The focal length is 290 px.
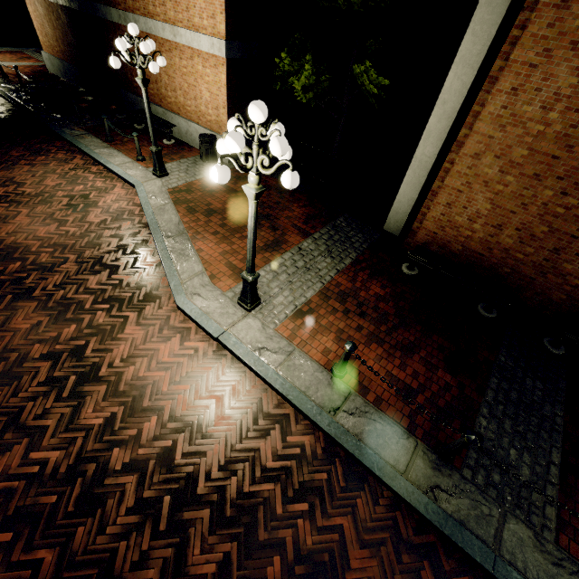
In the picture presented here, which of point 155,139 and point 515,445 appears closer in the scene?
point 515,445

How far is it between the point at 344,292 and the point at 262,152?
378 cm

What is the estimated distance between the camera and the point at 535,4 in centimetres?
476

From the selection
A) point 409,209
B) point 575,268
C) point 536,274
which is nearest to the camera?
point 575,268

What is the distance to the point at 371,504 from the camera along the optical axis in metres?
4.04

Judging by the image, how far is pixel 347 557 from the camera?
11.9 ft

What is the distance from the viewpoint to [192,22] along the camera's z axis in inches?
346

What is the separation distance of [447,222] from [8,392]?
30.2 ft

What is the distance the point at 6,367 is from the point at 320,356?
523 centimetres

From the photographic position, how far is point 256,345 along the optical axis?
543cm

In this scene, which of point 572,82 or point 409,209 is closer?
point 572,82

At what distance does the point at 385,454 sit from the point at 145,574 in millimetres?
3367

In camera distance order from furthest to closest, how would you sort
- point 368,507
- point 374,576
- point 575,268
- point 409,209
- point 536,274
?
point 409,209
point 536,274
point 575,268
point 368,507
point 374,576

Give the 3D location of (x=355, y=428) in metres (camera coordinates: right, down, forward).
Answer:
(1.06, 2.21, 4.60)

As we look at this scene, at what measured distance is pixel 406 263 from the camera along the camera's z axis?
7.79 metres

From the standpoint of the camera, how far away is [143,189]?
28.6ft

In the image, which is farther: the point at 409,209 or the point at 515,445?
the point at 409,209

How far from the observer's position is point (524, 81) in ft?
16.9

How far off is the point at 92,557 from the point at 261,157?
524 centimetres

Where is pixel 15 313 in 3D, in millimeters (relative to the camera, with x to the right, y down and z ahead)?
(-5107, 447, 5402)

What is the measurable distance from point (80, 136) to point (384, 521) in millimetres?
14358

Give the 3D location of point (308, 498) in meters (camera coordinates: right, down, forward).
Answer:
(0.26, 2.89, 3.99)

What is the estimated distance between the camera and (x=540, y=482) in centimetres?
439
